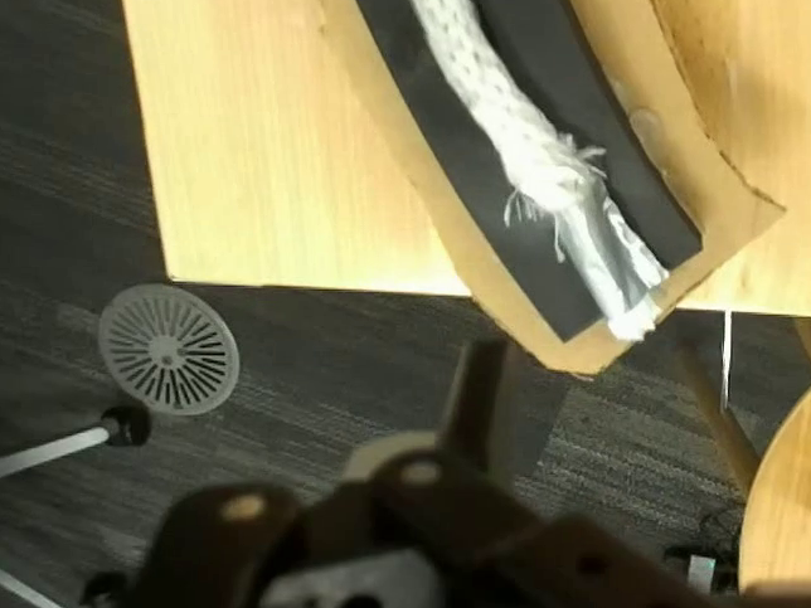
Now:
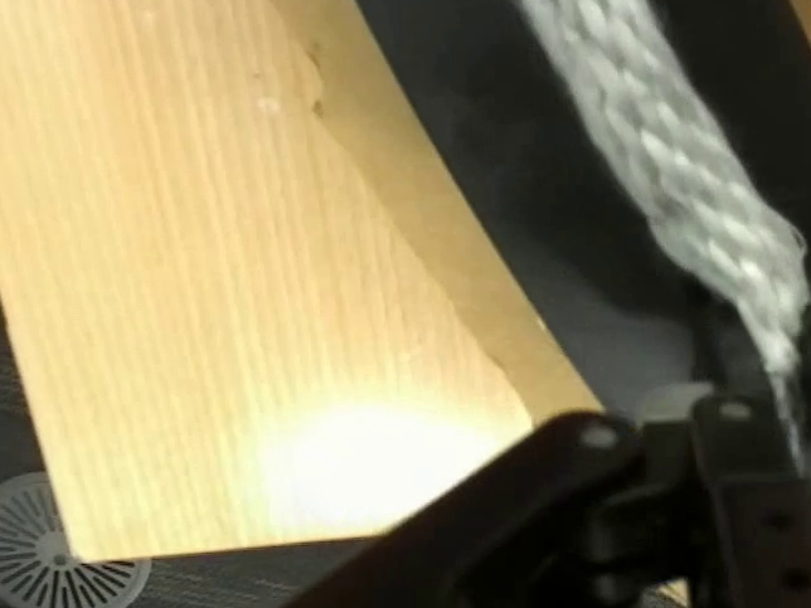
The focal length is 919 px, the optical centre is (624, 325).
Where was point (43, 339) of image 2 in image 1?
[163, 141]
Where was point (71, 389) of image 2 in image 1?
[175, 173]
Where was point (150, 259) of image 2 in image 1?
[225, 103]
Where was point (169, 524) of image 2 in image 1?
[223, 263]
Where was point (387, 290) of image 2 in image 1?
[357, 139]
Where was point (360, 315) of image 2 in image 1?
[341, 152]
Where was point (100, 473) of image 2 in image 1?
[187, 226]
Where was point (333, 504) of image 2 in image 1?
[317, 266]
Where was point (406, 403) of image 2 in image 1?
[363, 210]
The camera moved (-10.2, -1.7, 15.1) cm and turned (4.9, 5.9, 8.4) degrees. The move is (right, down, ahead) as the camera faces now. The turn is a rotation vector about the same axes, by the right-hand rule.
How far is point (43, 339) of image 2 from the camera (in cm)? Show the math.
In image 1: (163, 141)
Lens distortion: small
Corrected for the turn = (163, 141) rotated by (-4.9, -5.9, -8.4) degrees = (26, 292)
Disparity in y = 292 − 339 = -47 px
Pixels from centre = 292 − 325 = -33 px
Depth = (focal length × move down − pixels from centre × move ahead) ÷ disparity = (919 × (-1.7) − (-33) × 15.1) ÷ (-47) = (-1562.3 − (-498.3)) ÷ (-47) = -1064 ÷ (-47) = 22.6 cm
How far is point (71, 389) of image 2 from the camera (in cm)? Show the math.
In image 1: (175, 173)
Lens distortion: small
Corrected for the turn = (175, 173) rotated by (-4.9, -5.9, -8.4) degrees = (43, 324)
Disparity in y = 324 − 389 = -65 px
Pixels from centre = 324 − 325 = -1 px
Depth = (focal length × move down − pixels from centre × move ahead) ÷ disparity = (919 × (-1.7) − (-1) × 15.1) ÷ (-65) = (-1562.3 − (-15.1)) ÷ (-65) = -1547.2 ÷ (-65) = 23.8 cm
